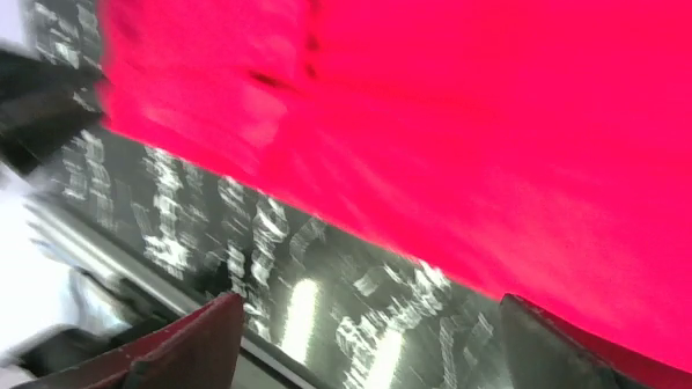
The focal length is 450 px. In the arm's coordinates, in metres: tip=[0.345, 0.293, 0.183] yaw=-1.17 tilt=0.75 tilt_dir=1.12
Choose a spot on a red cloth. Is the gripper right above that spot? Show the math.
Red cloth: pixel (523, 127)
Where the gripper would land: (513, 200)
Error right in the picture ≈ 0.003 m
Error up in the picture ≈ 0.045 m
Picture right, in the arm's axes = (cos(yaw), sin(yaw)) = (cos(-1.17), sin(-1.17)) = (0.390, -0.921)
Picture up, in the arm's axes = (-sin(yaw), cos(yaw)) = (0.921, 0.390)
Move = error right · picture right + error up · picture up = 0.003 · (0.390, -0.921) + 0.045 · (0.921, 0.390) = (0.043, 0.015) m
New position = tip + move = (0.345, 0.293) + (0.043, 0.015) = (0.388, 0.308) m
Length of the move = √(0.043² + 0.015²) = 0.046 m
Lined up (within 0.02 m)? 0.046 ≥ 0.02, so no
